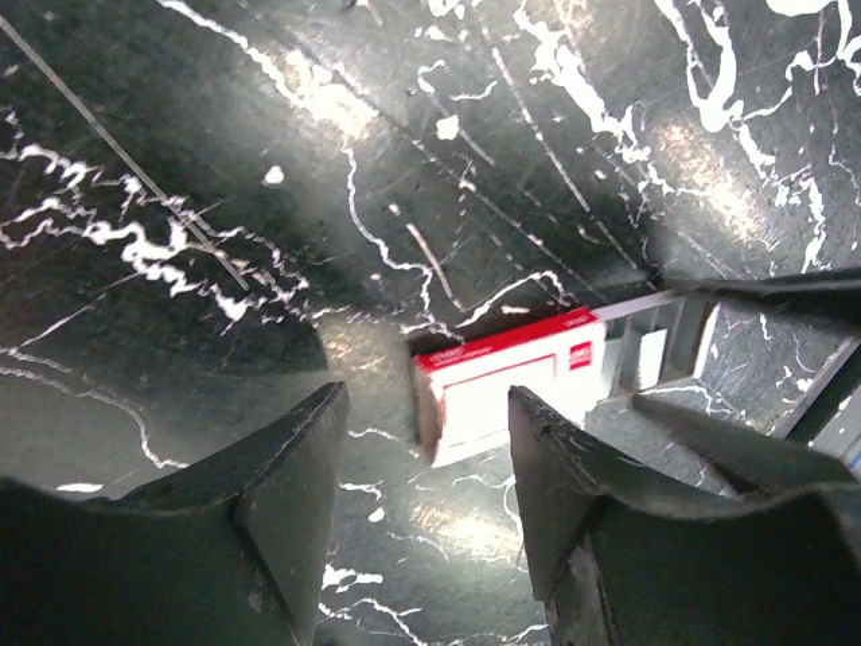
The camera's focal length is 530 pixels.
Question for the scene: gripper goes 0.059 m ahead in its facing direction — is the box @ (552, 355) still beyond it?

no

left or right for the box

right

